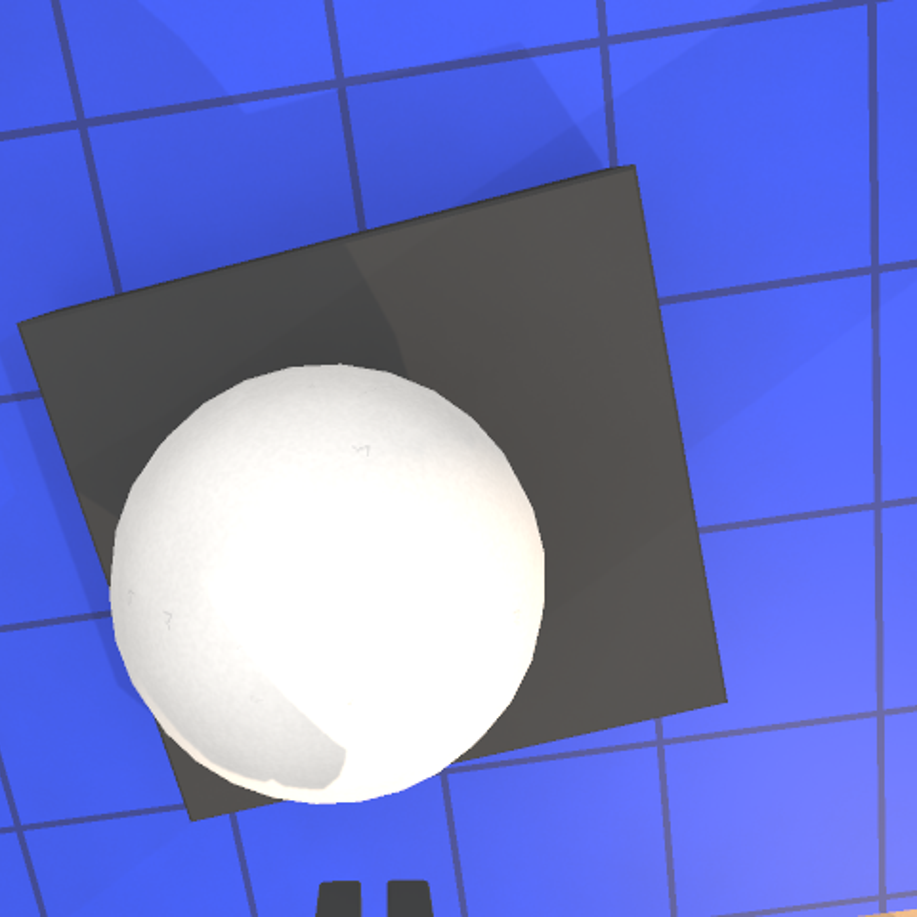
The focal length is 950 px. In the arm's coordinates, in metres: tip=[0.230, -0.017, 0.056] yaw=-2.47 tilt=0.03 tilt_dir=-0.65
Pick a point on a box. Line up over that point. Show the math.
Box: at (503, 348)
Spot straight below the gripper: (374, 794)
Error right in the picture ≈ 0.023 m
Error up in the picture ≈ 0.060 m
Picture right, in the arm's axes = (cos(yaw), sin(yaw)) = (cos(-2.47), sin(-2.47)) = (-0.783, -0.622)
Picture up, in the arm's axes = (-sin(yaw), cos(yaw)) = (0.622, -0.783)
Move = error right · picture right + error up · picture up = 0.023 · (-0.783, -0.622) + 0.060 · (0.622, -0.783) = (0.019, -0.061) m
Target = tip + move = (0.230, -0.017) + (0.019, -0.061) = (0.249, -0.078) m
Length of the move = √(0.019² + (-0.061)²) = 0.064 m
Lined up already (within 0.02 m)? 0.064 ≥ 0.02, so no
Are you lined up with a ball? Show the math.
Ball: at (327, 583)
Spot straight below the gripper: (374, 794)
Error right in the picture ≈ -0.006 m
Error up in the picture ≈ 0.041 m
Picture right, in the arm's axes = (cos(yaw), sin(yaw)) = (cos(-2.47), sin(-2.47)) = (-0.783, -0.622)
Picture up, in the arm's axes = (-sin(yaw), cos(yaw)) = (0.622, -0.783)
Move = error right · picture right + error up · picture up = -0.006 · (-0.783, -0.622) + 0.041 · (0.622, -0.783) = (0.030, -0.028) m
Target = tip + move = (0.230, -0.017) + (0.030, -0.028) = (0.260, -0.045) m
Length of the move = √(0.030² + (-0.028)²) = 0.041 m
Lined up (within 0.02 m)? 0.041 ≥ 0.02, so no
